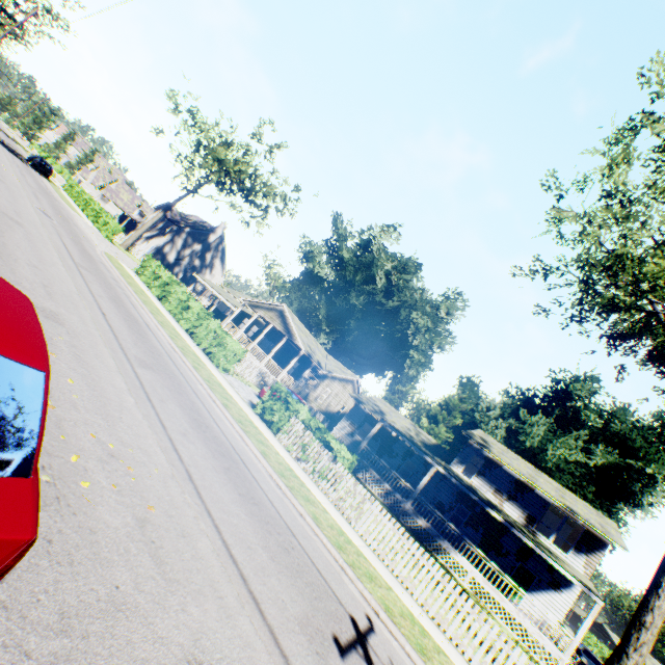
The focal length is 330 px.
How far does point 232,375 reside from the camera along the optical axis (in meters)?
19.8

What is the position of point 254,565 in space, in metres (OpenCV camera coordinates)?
(-1.28, 3.82, 5.45)

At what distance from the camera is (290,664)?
424cm

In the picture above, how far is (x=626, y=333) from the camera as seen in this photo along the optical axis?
51.9ft

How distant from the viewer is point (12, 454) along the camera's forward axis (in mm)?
2123

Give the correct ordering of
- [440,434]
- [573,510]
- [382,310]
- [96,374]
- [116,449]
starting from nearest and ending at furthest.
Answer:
[116,449] → [96,374] → [573,510] → [440,434] → [382,310]

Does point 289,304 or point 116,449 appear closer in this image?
point 116,449

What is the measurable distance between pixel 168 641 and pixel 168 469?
3.04 metres

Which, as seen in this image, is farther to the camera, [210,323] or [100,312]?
[210,323]

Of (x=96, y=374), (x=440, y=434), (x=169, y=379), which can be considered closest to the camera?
(x=96, y=374)

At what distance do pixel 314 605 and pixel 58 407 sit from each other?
534 centimetres

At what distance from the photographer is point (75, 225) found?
925 inches

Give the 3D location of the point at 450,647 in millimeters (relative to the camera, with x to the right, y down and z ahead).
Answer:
(3109, 8314, 8766)

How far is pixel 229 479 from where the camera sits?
750 cm

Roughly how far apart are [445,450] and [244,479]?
2815 centimetres

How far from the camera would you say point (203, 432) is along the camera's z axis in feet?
28.6

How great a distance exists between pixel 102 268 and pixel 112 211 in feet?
194

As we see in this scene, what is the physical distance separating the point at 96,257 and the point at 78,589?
2091 cm

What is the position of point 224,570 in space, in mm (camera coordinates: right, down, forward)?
(-1554, 3446, 4805)

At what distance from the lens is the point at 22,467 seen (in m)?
2.16

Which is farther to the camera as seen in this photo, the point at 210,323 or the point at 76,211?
the point at 76,211

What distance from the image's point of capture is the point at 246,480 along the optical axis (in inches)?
324

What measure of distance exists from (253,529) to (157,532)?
242cm
